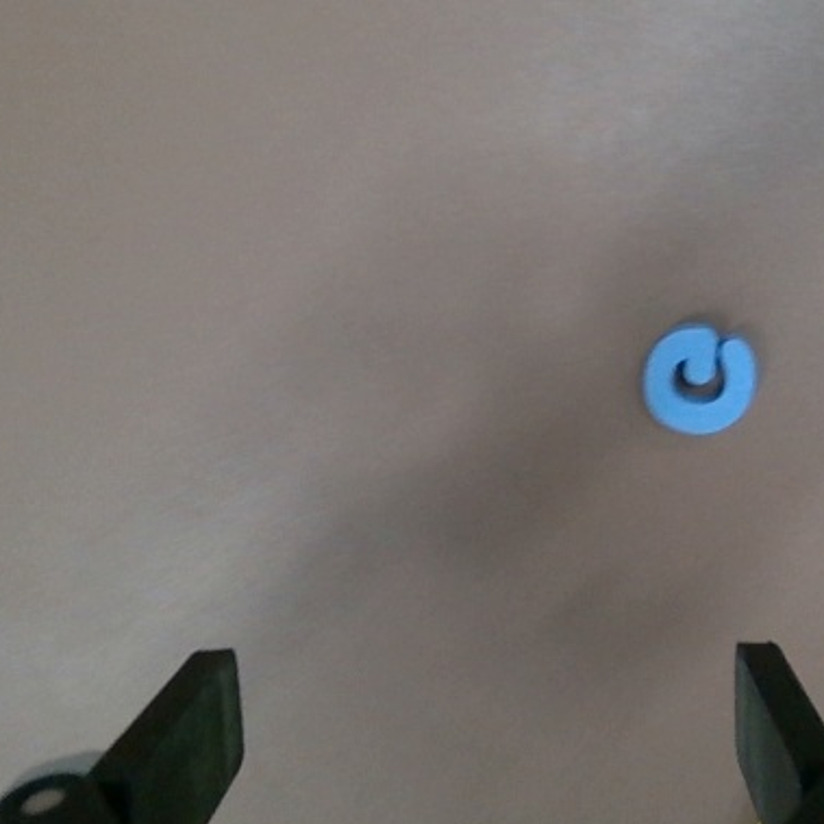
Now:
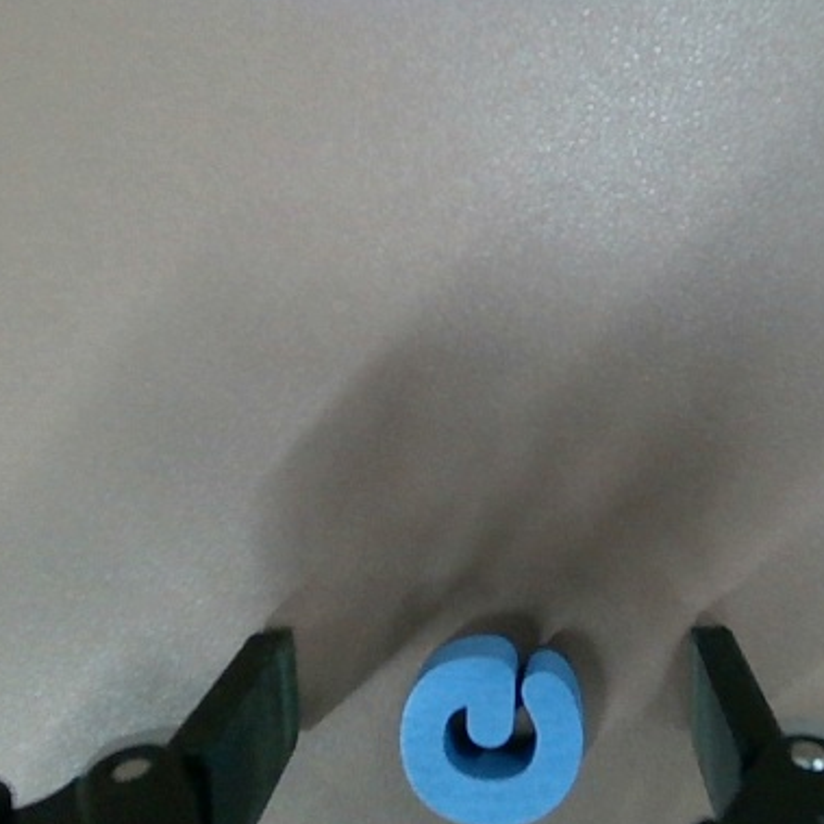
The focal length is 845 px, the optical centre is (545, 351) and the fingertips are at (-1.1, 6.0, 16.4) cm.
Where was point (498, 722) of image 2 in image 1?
[705, 367]
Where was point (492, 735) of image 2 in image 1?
[700, 375]
